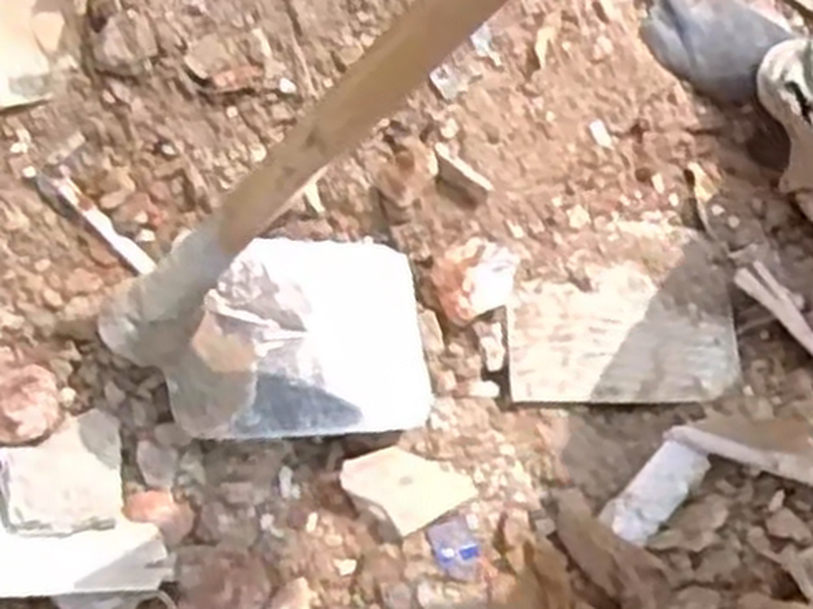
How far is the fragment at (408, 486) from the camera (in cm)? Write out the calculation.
Opposite edges: (338, 477), (477, 492)
Real size ≈ 11.3 cm
Size in pixels = √((477 - 338)² + (492 - 477)²) = 140 px
Focal length ≈ 1140 px
Depth = focal length × real size / size in pixels = 1140 × 11.3 / 140 = 92.0 cm
